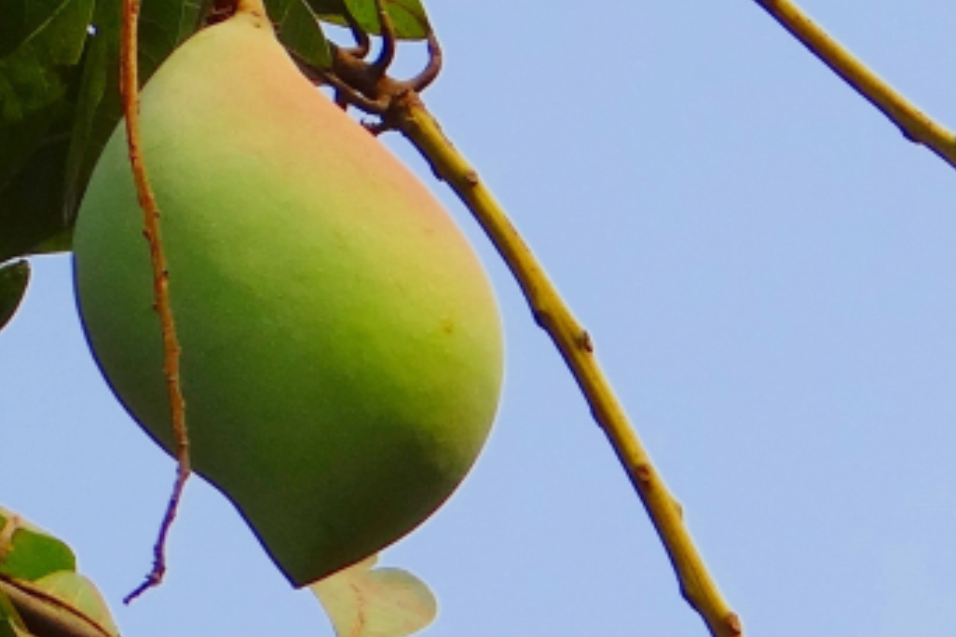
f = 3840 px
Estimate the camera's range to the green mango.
69.7 centimetres
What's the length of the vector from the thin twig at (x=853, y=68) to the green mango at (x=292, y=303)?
13.7 centimetres
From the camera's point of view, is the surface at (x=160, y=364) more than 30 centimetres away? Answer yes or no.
yes
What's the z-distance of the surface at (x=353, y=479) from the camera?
70.1 centimetres
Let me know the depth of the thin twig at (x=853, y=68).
76.5 centimetres
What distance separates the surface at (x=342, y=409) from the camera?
69.6 centimetres
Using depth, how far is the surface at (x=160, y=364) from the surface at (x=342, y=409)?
3.5 centimetres
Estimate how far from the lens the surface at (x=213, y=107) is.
72.1 centimetres
